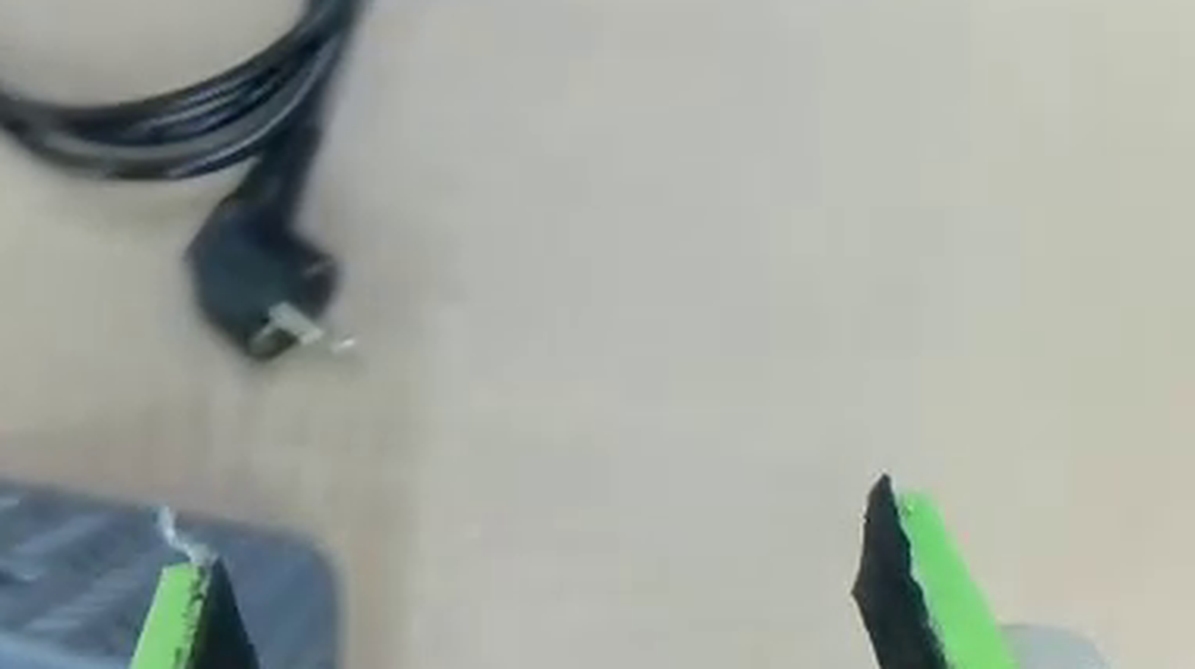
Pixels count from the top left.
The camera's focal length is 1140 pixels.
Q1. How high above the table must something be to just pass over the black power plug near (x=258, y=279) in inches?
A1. Around 1.3 inches.

